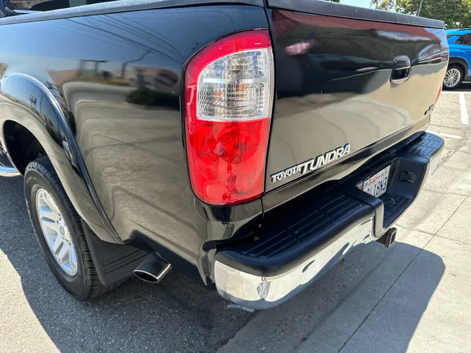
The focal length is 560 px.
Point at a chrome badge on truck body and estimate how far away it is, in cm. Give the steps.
Pixel: (313, 163)
Endpoints: (271, 180), (349, 148)
Apparent size = sqrt((349 - 271)^2 + (180 - 148)^2) = 84 px
True size: about 25.9 cm
Depth = focal length * true size / apparent size = 560 * 25.9 / 84 = 172.7 cm
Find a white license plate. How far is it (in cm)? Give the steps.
Pixel: (377, 183)
Endpoints: (368, 193), (390, 165)
Apparent size = sqrt((390 - 368)^2 + (193 - 165)^2) = 36 px
True size: about 13.7 cm
Depth = focal length * true size / apparent size = 560 * 13.7 / 36 = 213.1 cm
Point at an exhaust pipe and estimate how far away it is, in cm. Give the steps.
Pixel: (152, 268)
Endpoints: (135, 276), (168, 263)
Apparent size = sqrt((168 - 135)^2 + (276 - 263)^2) = 35 px
True size: about 11.4 cm
Depth = focal length * true size / apparent size = 560 * 11.4 / 35 = 182.4 cm
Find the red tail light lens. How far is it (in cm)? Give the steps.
Pixel: (229, 117)
Endpoints: (221, 204), (237, 34)
Apparent size = sqrt((237 - 221)^2 + (204 - 34)^2) = 171 px
True size: about 45.0 cm
Depth = focal length * true size / apparent size = 560 * 45.0 / 171 = 147.4 cm
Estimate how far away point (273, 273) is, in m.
1.541
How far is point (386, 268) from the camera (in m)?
2.509
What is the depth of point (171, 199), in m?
1.618
